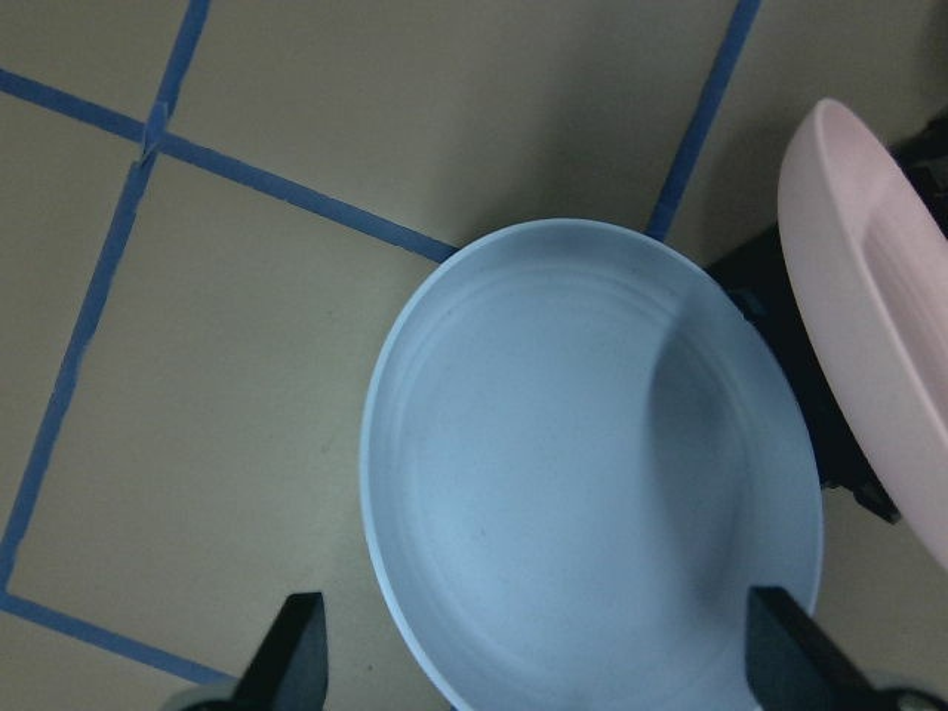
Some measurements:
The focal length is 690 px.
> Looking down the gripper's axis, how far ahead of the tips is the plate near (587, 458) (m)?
~0.149 meters
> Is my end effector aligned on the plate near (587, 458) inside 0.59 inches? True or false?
false
